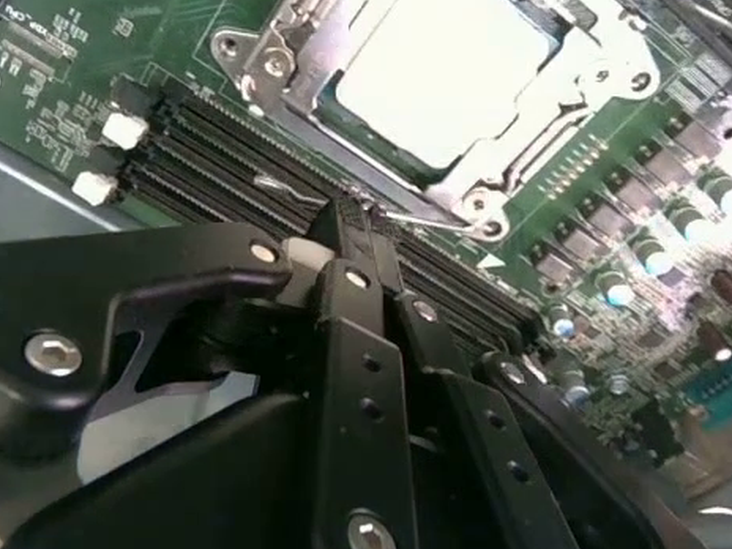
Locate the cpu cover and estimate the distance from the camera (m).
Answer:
(598, 40), 0.163 m

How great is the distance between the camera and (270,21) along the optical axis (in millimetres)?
155

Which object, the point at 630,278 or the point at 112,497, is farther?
the point at 630,278

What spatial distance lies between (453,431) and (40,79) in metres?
0.147

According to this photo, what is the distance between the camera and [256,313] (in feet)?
0.349

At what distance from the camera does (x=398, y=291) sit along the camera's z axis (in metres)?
0.128

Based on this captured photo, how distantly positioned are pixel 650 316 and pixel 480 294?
0.059 meters

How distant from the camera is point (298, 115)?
0.556 feet

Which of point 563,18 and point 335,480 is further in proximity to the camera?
point 563,18

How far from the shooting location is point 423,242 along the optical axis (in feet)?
0.652

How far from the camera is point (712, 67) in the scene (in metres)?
0.170

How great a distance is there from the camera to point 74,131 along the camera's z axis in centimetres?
17.3

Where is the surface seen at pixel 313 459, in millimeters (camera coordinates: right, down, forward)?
(-6, 21, 71)

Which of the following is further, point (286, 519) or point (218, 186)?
point (218, 186)

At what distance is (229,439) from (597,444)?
6.8cm

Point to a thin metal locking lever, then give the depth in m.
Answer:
(429,221), 0.193 m

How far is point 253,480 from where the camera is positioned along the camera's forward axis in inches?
2.80

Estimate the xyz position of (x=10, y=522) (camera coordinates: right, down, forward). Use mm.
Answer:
(-35, 25, 59)

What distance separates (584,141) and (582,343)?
7.5cm
